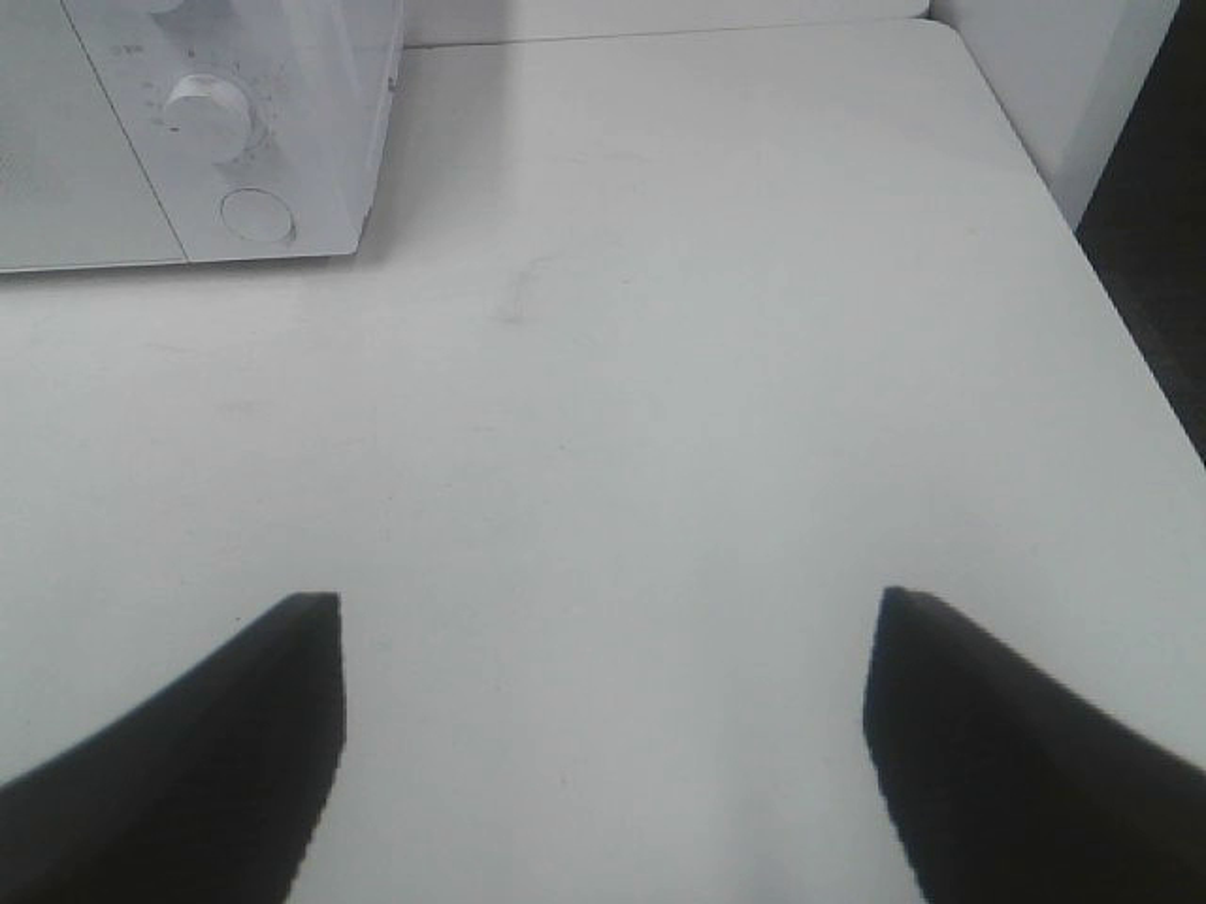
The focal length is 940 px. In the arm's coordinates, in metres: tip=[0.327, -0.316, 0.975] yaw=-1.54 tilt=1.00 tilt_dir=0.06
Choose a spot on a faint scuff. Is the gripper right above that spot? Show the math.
Faint scuff: at (515, 292)
Spot straight below the gripper: below the image
Gap right in the image ≈ -0.050 m
Gap up in the image ≈ 0.320 m
Image right, in the arm's axes = (cos(yaw), sin(yaw)) = (cos(-1.54), sin(-1.54)) = (0.031, -1.000)
Image up, in the arm's axes = (-sin(yaw), cos(yaw)) = (1.000, 0.031)
Move = gap right × image right + gap up × image up = -0.050 × (0.031, -1.000) + 0.320 × (1.000, 0.031) = (0.318, 0.060) m
Goal = tip + move = (0.327, -0.316) + (0.318, 0.060) = (0.645, -0.256) m
Length of the move = √(0.318² + 0.060²) = 0.324 m
Lined up (within 0.02 m)? 0.324 ≥ 0.02, so no
